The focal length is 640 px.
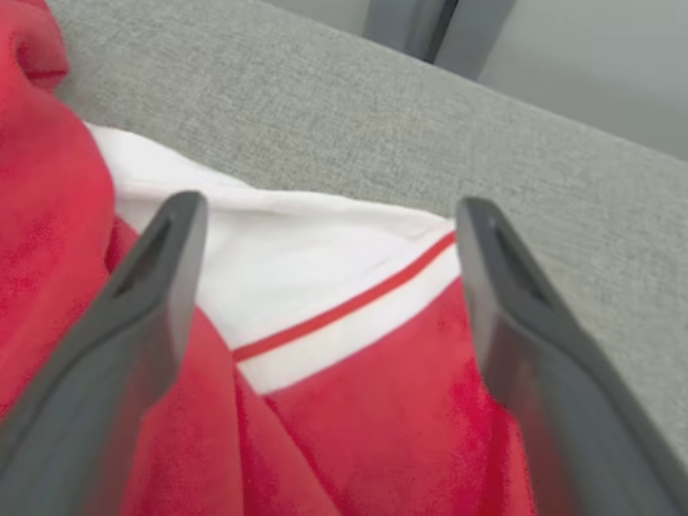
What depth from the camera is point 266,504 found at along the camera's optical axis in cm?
12.7

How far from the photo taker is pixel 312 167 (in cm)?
18.8

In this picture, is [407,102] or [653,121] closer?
[407,102]

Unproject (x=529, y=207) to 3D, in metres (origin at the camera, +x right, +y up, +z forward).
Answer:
(0.058, 0.016, 0.196)

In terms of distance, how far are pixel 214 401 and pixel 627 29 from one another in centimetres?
43.7

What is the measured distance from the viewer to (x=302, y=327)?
161mm

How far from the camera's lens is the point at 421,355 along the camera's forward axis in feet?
0.527

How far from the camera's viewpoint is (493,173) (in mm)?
201

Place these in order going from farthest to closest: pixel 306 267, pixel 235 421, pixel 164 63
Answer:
pixel 164 63 → pixel 306 267 → pixel 235 421

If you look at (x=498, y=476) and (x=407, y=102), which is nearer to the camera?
(x=498, y=476)

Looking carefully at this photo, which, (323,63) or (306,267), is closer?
(306,267)

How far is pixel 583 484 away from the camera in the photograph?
6.6 cm

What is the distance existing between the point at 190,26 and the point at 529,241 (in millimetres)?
134

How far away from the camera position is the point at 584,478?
0.066 m

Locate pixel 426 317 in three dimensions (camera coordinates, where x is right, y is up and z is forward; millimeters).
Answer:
(21, -15, 166)

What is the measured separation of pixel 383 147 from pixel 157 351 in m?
0.129

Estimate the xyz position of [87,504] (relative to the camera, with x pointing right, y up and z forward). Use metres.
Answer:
(-0.026, -0.025, 0.066)

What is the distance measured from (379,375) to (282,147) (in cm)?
7.4

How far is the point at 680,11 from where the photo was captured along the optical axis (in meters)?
0.416

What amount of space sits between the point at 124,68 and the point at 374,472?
0.463ft

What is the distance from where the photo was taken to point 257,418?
13.4cm

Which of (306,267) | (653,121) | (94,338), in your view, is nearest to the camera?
(94,338)

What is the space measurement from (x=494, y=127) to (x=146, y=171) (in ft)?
0.388
